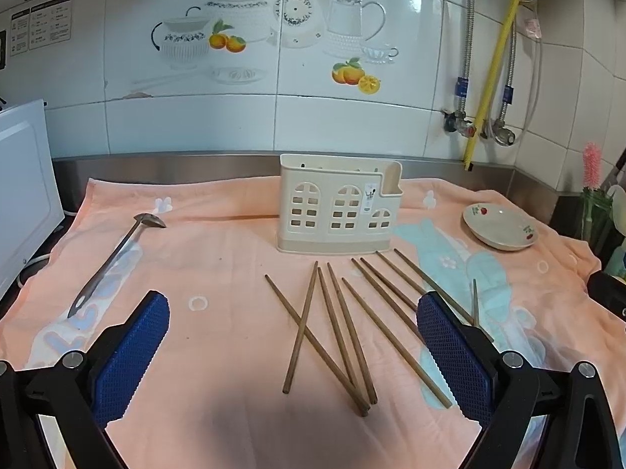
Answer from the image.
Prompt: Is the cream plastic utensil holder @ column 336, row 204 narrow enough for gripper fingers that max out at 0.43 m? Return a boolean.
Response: True

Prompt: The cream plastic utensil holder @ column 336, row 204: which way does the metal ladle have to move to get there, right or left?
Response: right

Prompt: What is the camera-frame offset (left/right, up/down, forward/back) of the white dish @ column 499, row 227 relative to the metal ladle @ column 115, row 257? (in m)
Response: right: 0.733, up: 0.031, forward: 0.173

